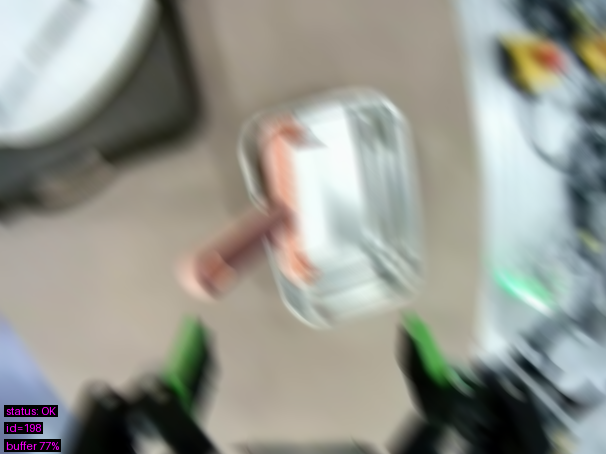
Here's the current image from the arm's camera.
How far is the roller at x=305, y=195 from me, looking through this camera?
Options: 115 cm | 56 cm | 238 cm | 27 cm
27 cm
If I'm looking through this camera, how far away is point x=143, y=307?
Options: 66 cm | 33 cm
33 cm
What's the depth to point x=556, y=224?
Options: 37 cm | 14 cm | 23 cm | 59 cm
59 cm
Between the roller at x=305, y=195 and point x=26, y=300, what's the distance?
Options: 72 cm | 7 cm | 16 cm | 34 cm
34 cm
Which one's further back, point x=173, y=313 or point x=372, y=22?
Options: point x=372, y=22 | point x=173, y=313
point x=173, y=313
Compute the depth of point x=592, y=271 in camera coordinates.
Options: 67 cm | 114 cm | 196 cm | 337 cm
67 cm
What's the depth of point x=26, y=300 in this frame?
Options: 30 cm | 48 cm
30 cm
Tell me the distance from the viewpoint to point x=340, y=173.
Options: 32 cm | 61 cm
32 cm
